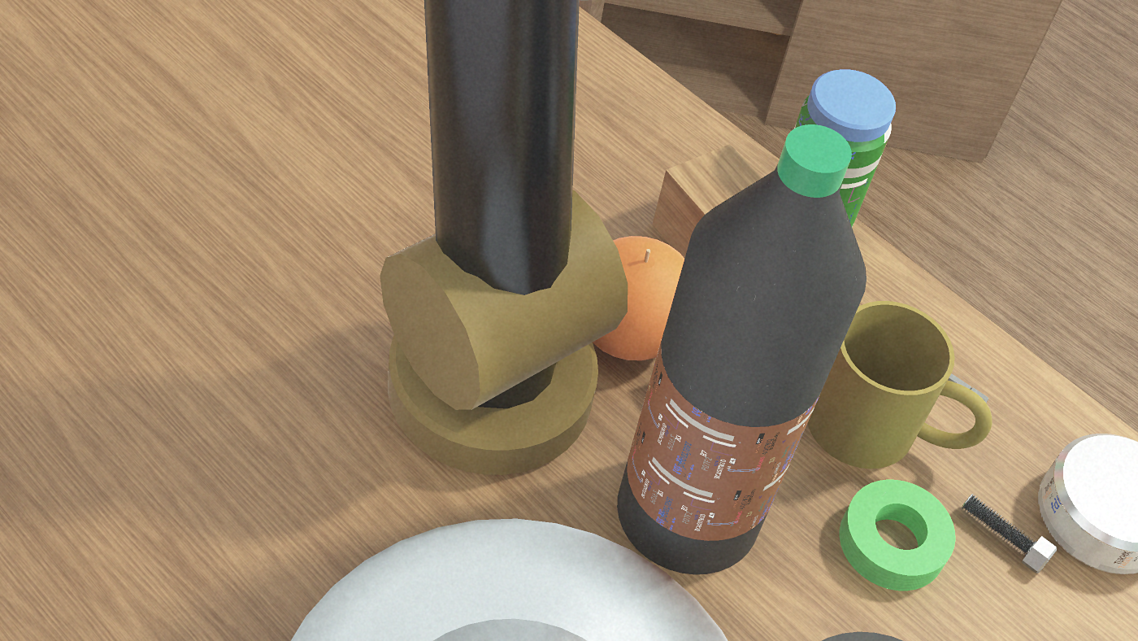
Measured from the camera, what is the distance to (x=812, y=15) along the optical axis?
79.97 inches

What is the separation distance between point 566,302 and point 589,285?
0.059 feet

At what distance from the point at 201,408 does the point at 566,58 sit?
0.337 meters

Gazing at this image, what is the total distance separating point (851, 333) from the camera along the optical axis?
93.9 centimetres

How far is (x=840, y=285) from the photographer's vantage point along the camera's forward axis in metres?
0.703

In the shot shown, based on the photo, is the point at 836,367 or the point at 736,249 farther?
the point at 836,367

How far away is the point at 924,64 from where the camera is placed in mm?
2073

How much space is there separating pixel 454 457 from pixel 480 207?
18.4cm

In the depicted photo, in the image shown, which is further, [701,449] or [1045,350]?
[1045,350]

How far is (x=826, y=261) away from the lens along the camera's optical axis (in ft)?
2.271

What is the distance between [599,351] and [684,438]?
198 millimetres

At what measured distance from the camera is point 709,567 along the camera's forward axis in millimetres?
879

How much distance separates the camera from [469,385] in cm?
83.3

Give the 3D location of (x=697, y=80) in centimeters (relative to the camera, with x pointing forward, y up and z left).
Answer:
(221.8, 35.3, -19.0)

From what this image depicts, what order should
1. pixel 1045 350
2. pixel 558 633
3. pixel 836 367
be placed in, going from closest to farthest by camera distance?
1. pixel 558 633
2. pixel 836 367
3. pixel 1045 350

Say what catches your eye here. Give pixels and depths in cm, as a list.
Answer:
- bottle (743, 359): 72.2 cm
- mug (879, 412): 90.0 cm

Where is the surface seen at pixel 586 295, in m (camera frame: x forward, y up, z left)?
(0.845, 0.014, -0.010)

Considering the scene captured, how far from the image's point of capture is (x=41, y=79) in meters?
1.065
